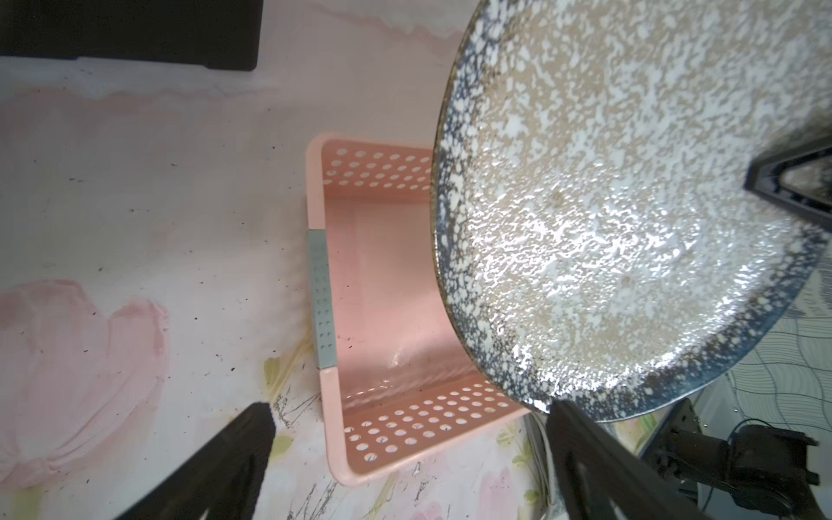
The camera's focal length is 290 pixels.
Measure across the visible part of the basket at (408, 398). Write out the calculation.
Actual size ~ 21.2 cm
Edge pixels: (317, 137), (433, 453)
Apparent size = sqrt((433 - 317)**2 + (453 - 137)**2) = 337 px
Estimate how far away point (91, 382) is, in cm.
18.5
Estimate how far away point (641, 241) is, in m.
0.177
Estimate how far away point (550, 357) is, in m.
0.183
